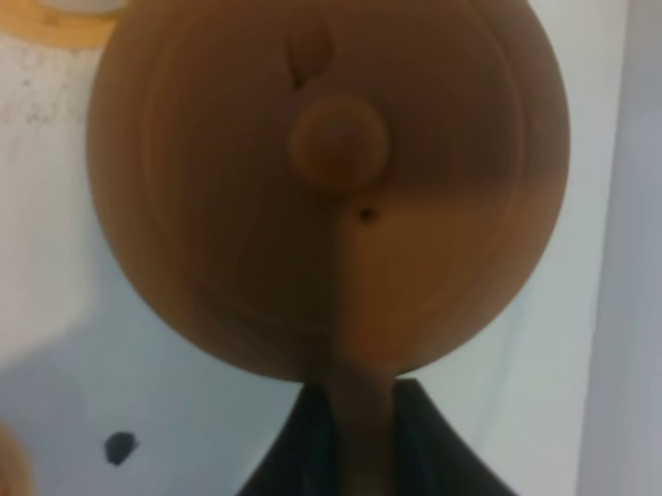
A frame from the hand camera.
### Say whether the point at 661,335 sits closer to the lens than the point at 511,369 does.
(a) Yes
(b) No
b

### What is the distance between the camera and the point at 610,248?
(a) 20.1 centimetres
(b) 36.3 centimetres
b

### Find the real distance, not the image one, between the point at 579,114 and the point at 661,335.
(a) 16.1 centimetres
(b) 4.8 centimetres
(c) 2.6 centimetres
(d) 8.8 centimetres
a

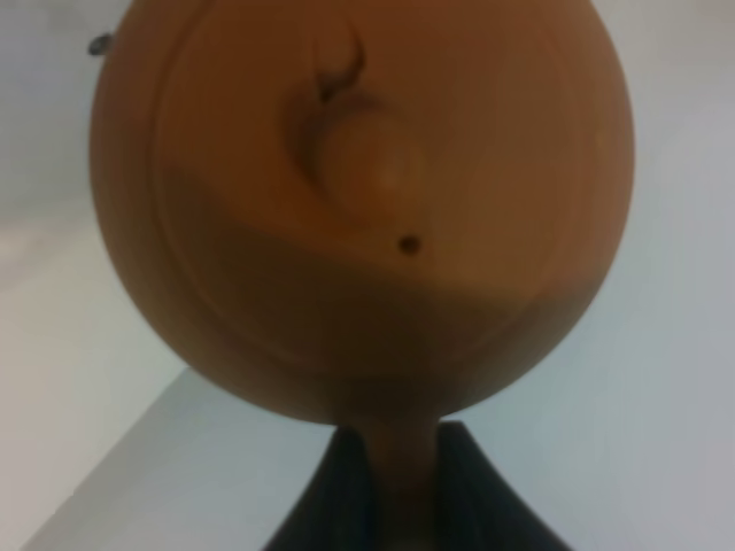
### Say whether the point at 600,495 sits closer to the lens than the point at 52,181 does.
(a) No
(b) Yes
a

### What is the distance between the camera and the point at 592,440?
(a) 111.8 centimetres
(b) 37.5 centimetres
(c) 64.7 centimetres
b

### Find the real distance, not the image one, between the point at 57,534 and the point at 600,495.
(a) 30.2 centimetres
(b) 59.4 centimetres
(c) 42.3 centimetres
a

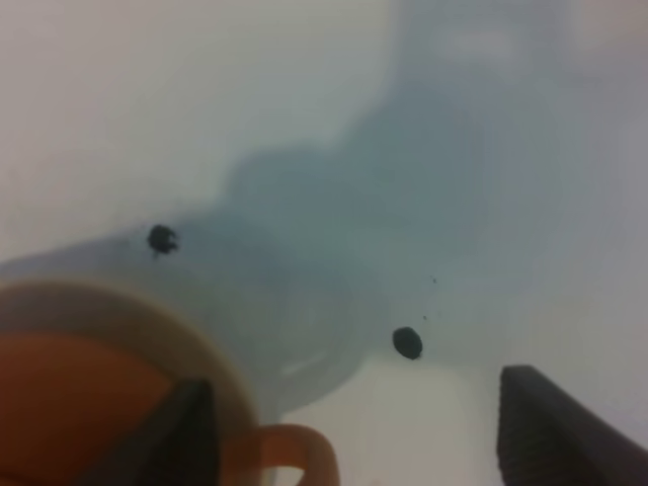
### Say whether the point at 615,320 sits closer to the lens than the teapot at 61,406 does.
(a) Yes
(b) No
b

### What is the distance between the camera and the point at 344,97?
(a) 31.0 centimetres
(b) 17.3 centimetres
b

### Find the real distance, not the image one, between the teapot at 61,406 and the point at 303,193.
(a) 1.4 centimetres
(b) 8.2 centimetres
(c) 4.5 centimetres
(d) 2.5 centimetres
b

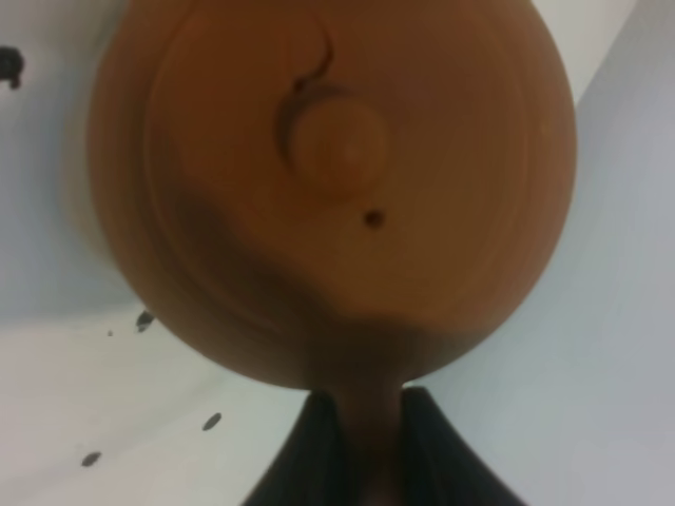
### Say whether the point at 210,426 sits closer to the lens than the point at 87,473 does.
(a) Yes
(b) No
b

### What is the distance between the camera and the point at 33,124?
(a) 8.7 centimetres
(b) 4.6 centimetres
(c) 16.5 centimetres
c

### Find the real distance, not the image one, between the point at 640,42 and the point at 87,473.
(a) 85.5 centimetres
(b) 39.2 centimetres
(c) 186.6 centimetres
b

